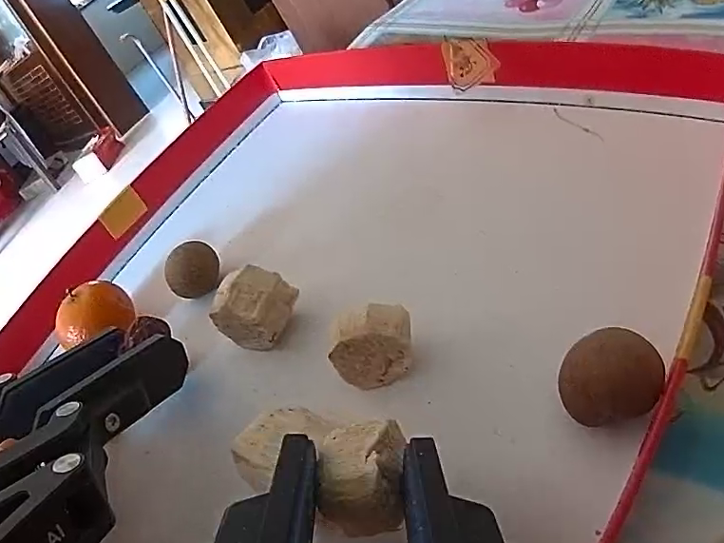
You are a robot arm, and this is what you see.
The beige walnut-like nut at <372, 338> or the brown round fruit at <610, 372>: which one is nearer the camera?
brown round fruit
Measure the width of the beige walnut-like nut at <372, 338> from the image. [cm]
2
how far between the brown round fruit at <610, 372> and the beige walnut-like nut at <372, 338>
[cm]
6
